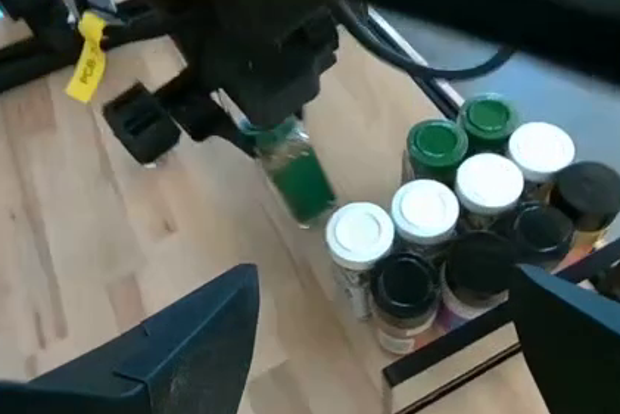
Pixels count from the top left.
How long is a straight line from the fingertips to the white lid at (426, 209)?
About 22 centimeters.

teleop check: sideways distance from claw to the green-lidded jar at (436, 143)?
6 centimeters right.

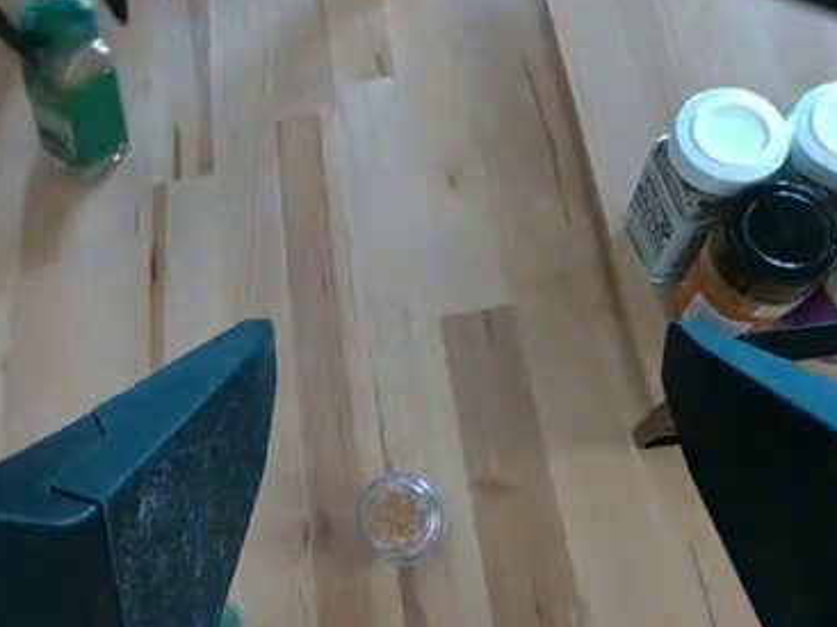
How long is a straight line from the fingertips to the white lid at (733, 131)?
About 23 centimeters.

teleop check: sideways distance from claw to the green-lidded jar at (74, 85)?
20 centimeters left.

